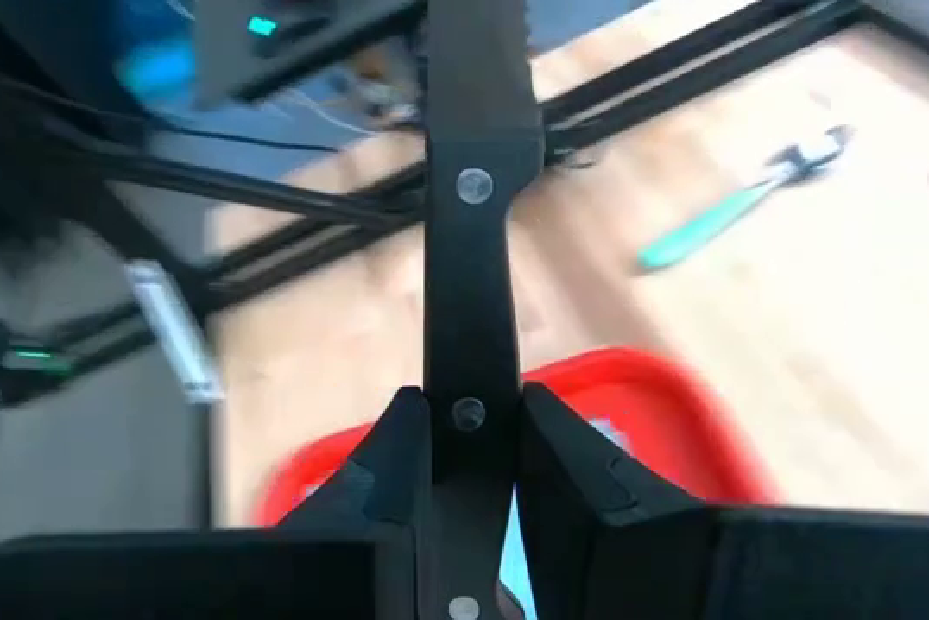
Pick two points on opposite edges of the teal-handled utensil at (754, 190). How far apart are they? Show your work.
Physical size ≈ 22.2 cm
Edges: (641, 265), (848, 130)
Size in pixels = √((848 - 641)² + (265 - 130)²) = 247 px
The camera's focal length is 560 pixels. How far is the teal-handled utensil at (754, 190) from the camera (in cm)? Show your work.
Distance from the camera = focal length · physical size / size in pixels = 560 · 22.2 / 247 = 50.3 cm
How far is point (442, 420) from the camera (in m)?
0.099
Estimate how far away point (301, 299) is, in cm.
60.1
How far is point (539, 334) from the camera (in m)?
0.481
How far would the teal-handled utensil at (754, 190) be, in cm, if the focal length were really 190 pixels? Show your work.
Distance from the camera = focal length · physical size / size in pixels = 190 · 22.2 / 247 = 17.1 cm
